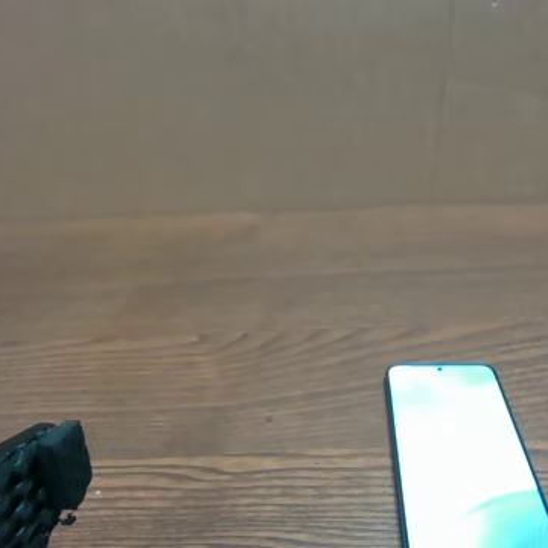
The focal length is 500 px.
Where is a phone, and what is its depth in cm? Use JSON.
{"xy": [469, 493], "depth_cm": 26.9}
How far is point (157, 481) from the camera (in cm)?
28.5
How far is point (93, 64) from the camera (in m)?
0.544
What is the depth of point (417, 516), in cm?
25.9
